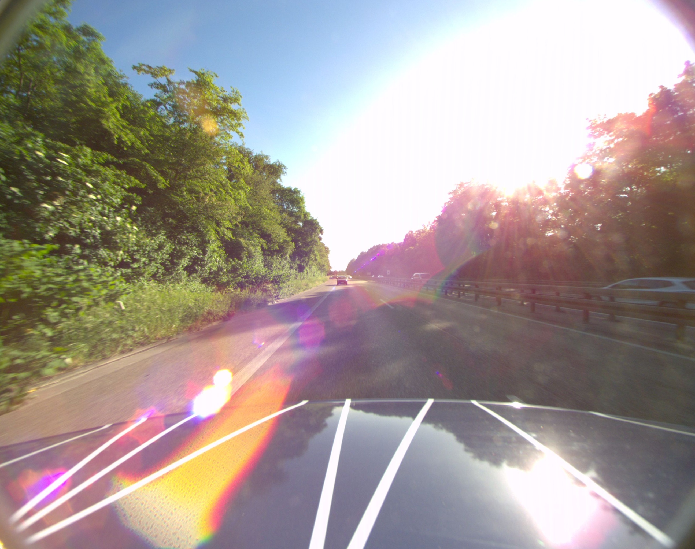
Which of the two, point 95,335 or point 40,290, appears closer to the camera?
point 40,290

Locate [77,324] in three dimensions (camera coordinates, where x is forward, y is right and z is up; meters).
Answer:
(4.60, -5.11, -0.88)

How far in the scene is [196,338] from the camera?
7.19m

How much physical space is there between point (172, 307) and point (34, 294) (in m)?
4.14

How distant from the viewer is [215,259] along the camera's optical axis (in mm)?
15110

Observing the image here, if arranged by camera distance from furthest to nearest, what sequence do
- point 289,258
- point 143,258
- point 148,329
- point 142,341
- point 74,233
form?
point 289,258 → point 143,258 → point 74,233 → point 148,329 → point 142,341

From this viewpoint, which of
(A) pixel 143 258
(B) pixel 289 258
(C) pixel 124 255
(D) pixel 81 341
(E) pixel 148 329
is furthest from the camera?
(B) pixel 289 258

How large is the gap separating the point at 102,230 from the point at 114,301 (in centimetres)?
373

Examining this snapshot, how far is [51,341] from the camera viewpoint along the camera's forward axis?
4.44 metres

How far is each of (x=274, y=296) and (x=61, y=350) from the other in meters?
11.7

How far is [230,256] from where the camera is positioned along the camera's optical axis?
21782mm

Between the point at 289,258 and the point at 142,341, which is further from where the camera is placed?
the point at 289,258

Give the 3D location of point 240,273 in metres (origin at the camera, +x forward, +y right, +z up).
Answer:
(16.22, -7.18, 0.28)

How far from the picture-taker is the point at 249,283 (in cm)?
1507

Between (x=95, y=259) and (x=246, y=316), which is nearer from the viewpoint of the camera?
(x=95, y=259)

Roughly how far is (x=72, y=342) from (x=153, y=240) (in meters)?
7.31

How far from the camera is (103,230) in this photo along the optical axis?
24.5 feet

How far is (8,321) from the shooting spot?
419 cm

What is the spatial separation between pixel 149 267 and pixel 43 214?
4031 millimetres

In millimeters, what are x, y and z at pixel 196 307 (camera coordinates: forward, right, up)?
(8350, -5196, -1038)

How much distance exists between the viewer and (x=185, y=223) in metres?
12.5

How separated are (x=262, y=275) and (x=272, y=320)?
6974mm

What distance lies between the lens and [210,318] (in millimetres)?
8403
